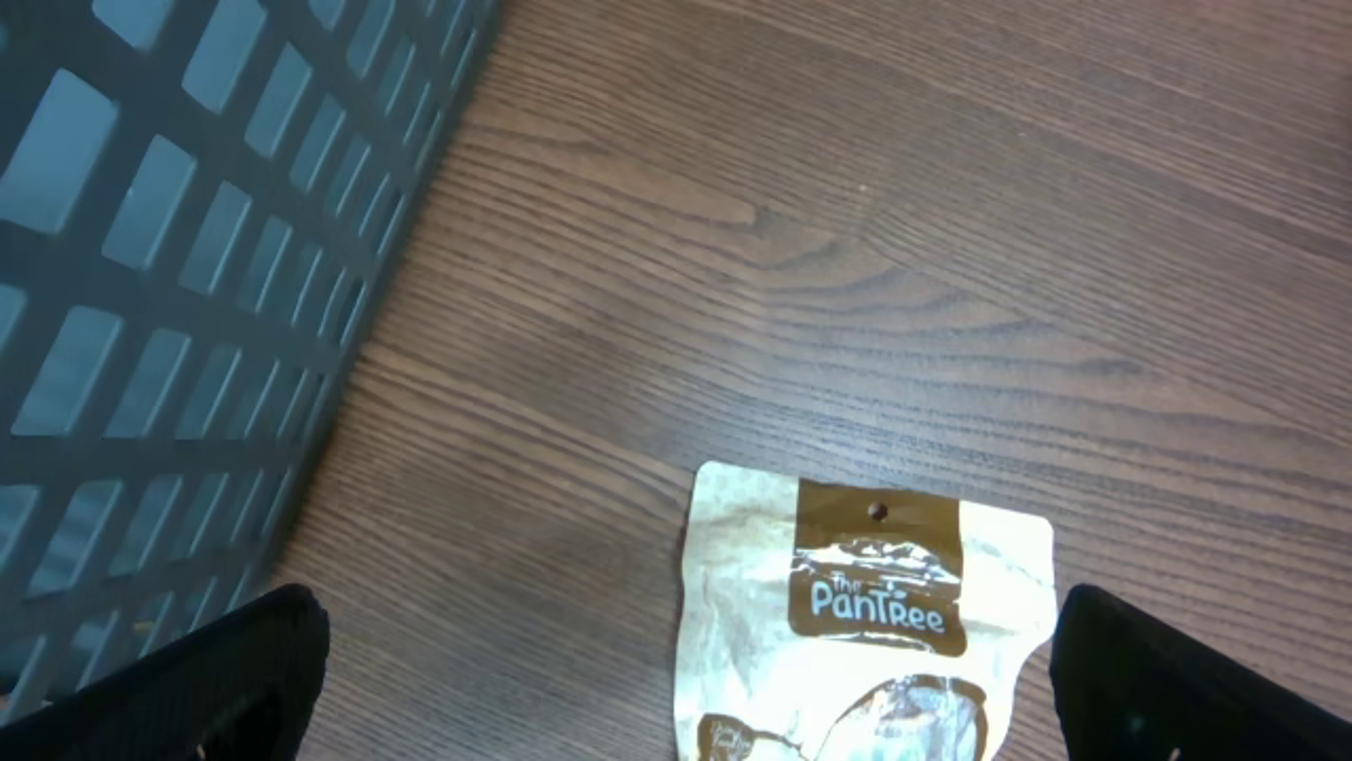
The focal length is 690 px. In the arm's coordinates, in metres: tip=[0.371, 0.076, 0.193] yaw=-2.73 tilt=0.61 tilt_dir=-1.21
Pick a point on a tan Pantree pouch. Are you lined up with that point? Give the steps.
Tan Pantree pouch: at (871, 614)
Spot straight below the gripper: (655, 530)
Error right in the picture ≈ 0.087 m
Error up in the picture ≈ -0.030 m
Picture right, in the arm's axes = (cos(yaw), sin(yaw)) = (cos(-2.73), sin(-2.73)) = (-0.916, -0.400)
Picture up, in the arm's axes = (-sin(yaw), cos(yaw)) = (0.400, -0.916)
Move = error right * picture right + error up * picture up = 0.087 * (-0.916, -0.400) + (-0.030) * (0.400, -0.916) = (-0.092, -0.007) m
Target = tip + move = (0.371, 0.076) + (-0.092, -0.007) = (0.279, 0.069) m
Length of the move = sqrt((-0.092)^2 + (-0.007)^2) = 0.092 m
Lined up (within 0.02 m)? 0.092 >= 0.02, so no
